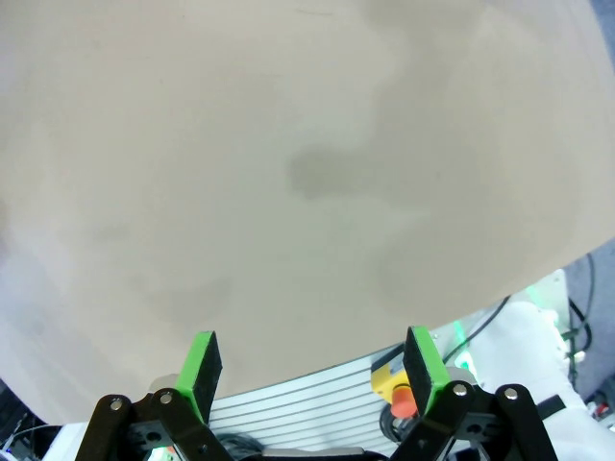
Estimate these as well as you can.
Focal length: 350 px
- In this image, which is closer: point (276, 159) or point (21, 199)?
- Point (276, 159).
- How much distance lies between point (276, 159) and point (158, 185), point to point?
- 11.6 cm.
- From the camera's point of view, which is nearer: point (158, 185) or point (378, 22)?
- Point (378, 22).
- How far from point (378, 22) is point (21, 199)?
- 43.4 cm.
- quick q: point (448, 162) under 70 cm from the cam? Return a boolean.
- True
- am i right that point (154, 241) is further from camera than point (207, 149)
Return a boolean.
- True
